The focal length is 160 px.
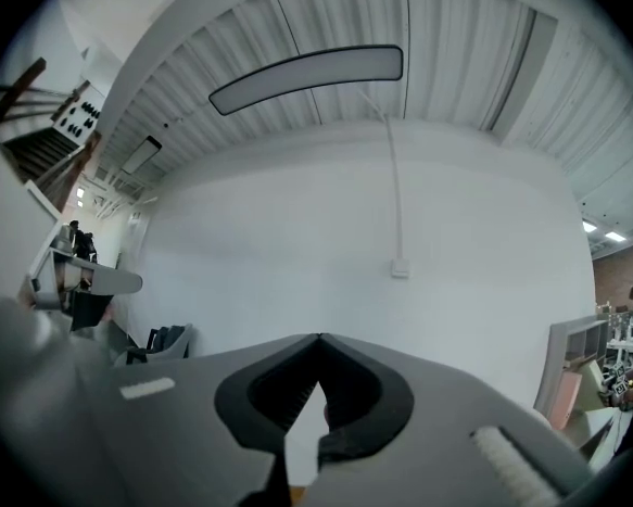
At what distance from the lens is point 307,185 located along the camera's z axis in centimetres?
103.1

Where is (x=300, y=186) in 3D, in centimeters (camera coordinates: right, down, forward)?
(-11.0, -45.1, 104.7)

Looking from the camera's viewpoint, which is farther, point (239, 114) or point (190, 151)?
point (190, 151)

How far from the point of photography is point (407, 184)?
85.4 centimetres

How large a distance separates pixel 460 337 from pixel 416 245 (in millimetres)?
513

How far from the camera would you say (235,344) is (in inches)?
34.18

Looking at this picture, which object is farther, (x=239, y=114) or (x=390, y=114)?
(x=239, y=114)

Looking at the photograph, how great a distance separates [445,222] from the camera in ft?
2.429

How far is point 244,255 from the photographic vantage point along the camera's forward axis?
39.87 inches

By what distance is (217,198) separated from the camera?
4.141ft

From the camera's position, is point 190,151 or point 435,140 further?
point 190,151

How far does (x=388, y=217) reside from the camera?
2.739 feet

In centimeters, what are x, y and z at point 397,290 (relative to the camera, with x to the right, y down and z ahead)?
(39.1, 17.8, 72.6)

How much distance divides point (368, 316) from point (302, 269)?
417mm

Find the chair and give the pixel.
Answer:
[165, 341]

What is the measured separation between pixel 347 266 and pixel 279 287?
39.2 cm

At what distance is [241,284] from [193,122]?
1.694m

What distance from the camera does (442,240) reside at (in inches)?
28.47
